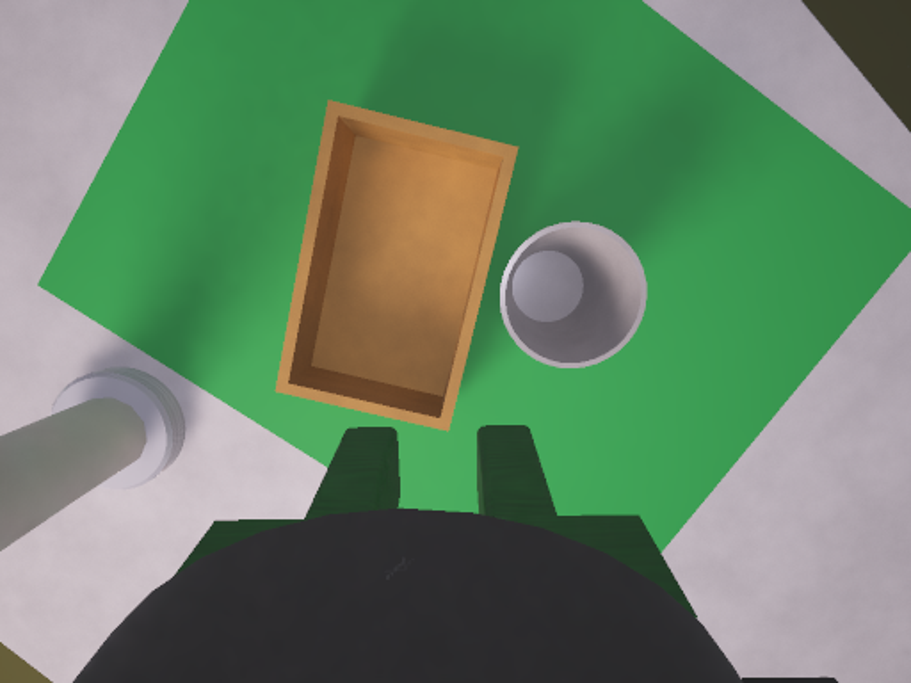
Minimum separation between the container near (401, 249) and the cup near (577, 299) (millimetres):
11 mm
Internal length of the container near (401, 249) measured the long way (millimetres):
164 mm
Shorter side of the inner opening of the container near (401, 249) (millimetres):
99 mm
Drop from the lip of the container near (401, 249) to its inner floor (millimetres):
50 mm
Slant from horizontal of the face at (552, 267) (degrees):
0°
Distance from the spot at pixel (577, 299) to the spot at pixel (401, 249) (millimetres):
130 mm
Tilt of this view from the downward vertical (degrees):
10°
